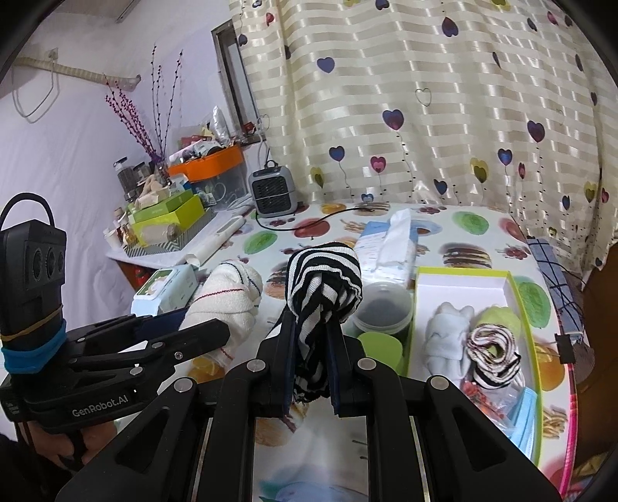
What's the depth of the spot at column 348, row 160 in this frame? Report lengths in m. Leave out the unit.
0.638
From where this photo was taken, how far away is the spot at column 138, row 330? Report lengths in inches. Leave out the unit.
5.4
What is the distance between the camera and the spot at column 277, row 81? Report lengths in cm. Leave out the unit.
52.6
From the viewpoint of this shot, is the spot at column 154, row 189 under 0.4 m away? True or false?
false
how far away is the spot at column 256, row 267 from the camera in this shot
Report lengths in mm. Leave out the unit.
459
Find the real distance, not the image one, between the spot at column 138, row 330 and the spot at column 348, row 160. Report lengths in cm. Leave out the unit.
65.0
